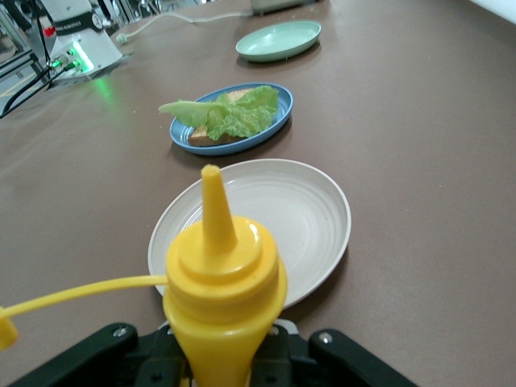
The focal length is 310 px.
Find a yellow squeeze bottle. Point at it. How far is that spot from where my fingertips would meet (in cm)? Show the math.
Where the fingertips would meet: at (239, 308), depth ≈ 16.4 cm
Yellow squeeze bottle: at (224, 296), depth ≈ 9.3 cm
Ahead = object depth - fingertip depth = 9.3 - 16.4 = -7.1 cm
Right of the fingertips ≈ 0.0 cm
Down from the fingertips ≈ -2.9 cm
Total distance = sqrt(ahead^2 + right^2 + down^2) = sqrt((-7.1)^2 + 0.0^2 + (-2.9)^2) = 7.7 cm
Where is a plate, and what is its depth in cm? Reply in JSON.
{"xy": [287, 195], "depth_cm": 34.3}
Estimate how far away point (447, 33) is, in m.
0.593
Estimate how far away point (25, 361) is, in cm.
27.3
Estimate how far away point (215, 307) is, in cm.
9.5
